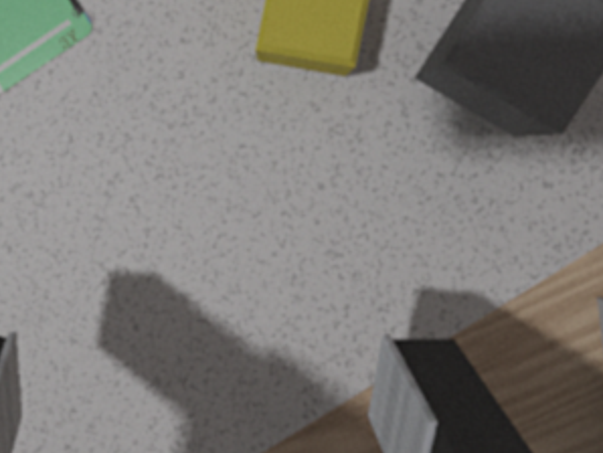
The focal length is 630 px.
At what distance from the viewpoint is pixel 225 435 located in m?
0.182

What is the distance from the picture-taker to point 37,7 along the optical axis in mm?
163

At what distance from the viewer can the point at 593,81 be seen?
0.477 ft

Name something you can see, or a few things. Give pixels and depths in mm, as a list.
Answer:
- block [314,13]: 145 mm
- cube [527,47]: 144 mm

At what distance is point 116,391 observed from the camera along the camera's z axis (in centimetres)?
17.9

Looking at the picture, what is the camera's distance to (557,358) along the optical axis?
0.604ft

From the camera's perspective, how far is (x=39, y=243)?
0.172 meters

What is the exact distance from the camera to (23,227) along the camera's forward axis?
17.1 cm
